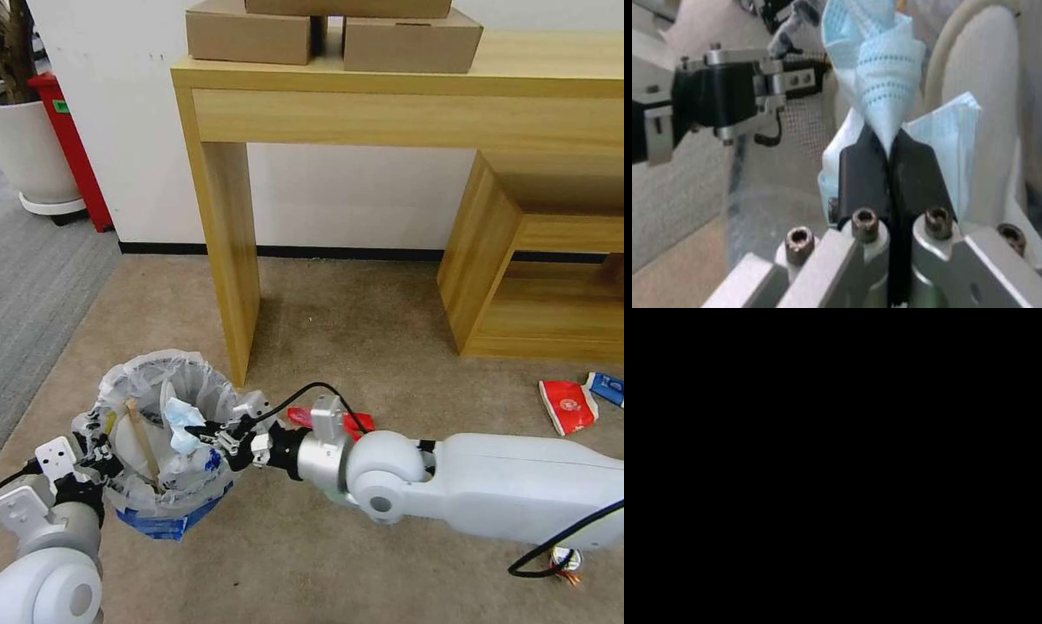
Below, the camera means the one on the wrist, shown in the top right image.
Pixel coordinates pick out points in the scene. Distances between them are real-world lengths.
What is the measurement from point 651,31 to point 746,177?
0.085 m

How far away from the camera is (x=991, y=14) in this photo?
0.645ft

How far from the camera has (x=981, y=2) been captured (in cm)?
19.7

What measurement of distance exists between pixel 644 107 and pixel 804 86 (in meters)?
0.108

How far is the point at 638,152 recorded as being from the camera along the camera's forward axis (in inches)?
7.11

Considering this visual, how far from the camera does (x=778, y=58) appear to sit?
0.236 metres

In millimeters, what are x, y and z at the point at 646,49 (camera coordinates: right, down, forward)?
(-100, -41, 174)

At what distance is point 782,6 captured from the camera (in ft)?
4.106

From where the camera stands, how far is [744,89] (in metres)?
0.196

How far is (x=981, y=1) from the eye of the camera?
0.197 metres

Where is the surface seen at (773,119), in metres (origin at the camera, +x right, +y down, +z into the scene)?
(-0.043, -0.018, 0.228)

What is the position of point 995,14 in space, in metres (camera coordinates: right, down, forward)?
(0.099, -0.065, 0.196)

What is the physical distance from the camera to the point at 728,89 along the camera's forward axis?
0.186 meters

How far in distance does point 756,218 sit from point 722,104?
0.215 ft

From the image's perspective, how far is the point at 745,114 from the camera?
0.199 metres
